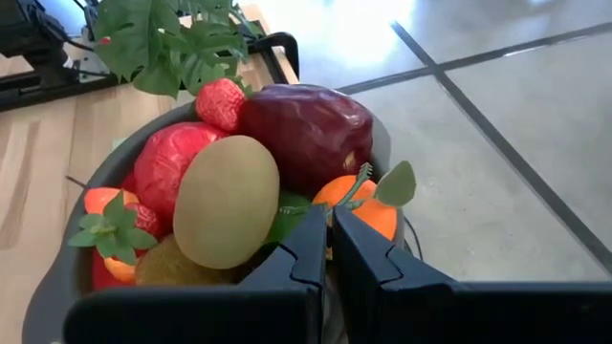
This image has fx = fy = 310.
nearest pick (the spot at (403, 114), the spot at (567, 264)): The spot at (567, 264).
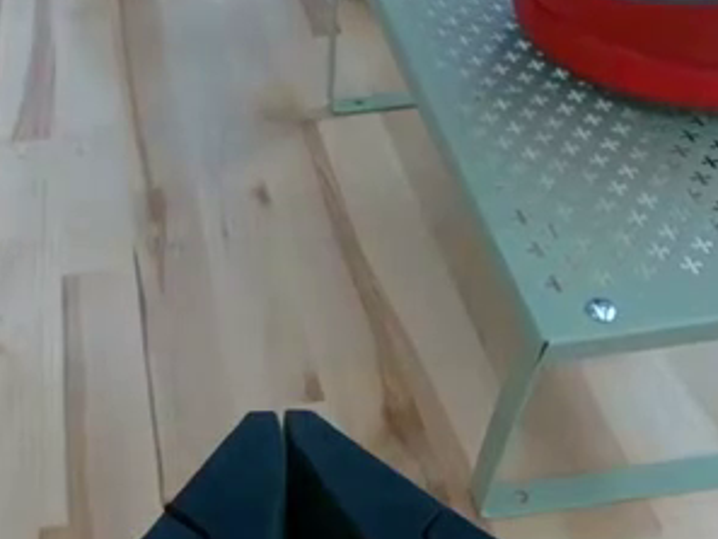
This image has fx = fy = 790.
nearest pick (the spot at (238, 42), the spot at (300, 520)): The spot at (300, 520).
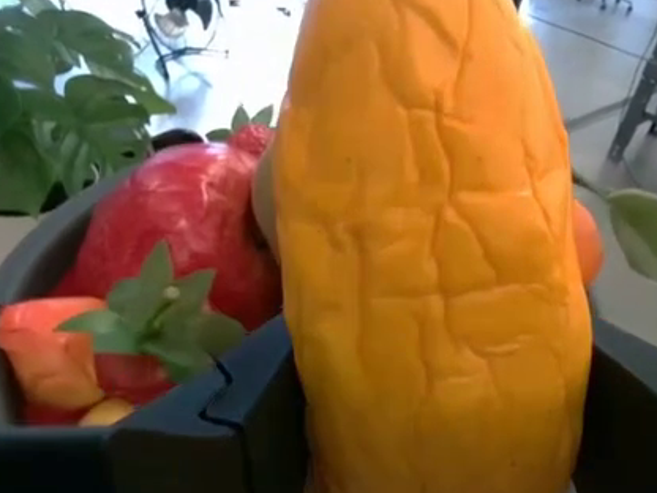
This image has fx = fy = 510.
nearest pick (the spot at (19, 138), the spot at (362, 375)): The spot at (362, 375).
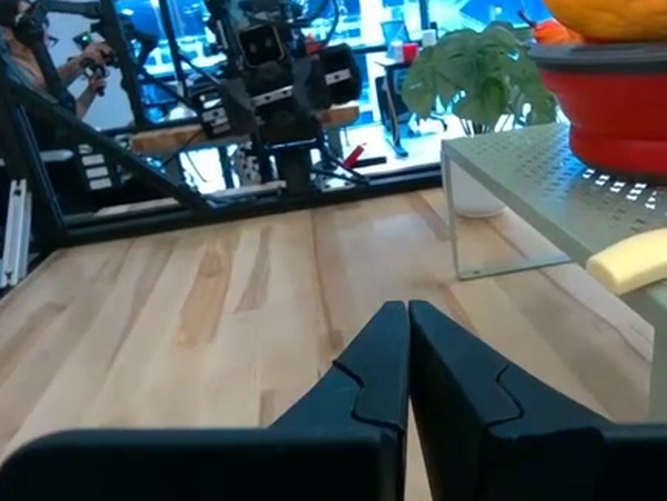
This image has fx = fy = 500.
nearest pick (the spot at (449, 313), the spot at (590, 195)): The spot at (590, 195).
